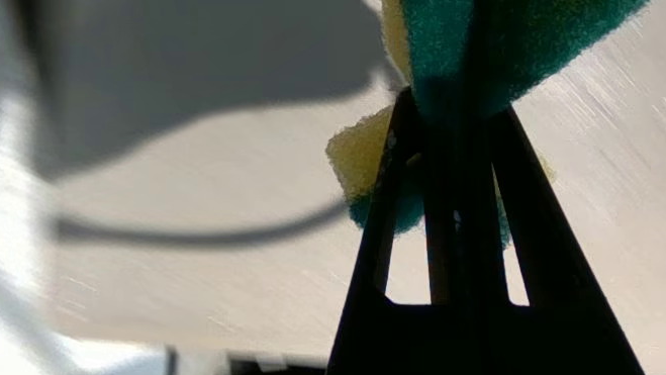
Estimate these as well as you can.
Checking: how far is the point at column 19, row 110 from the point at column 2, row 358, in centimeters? 13
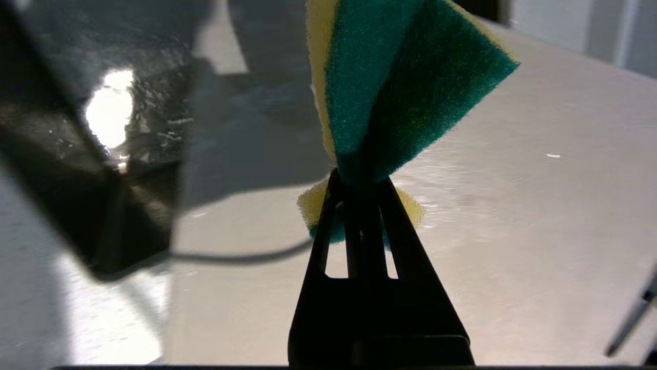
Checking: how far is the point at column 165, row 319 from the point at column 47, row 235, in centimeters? 12
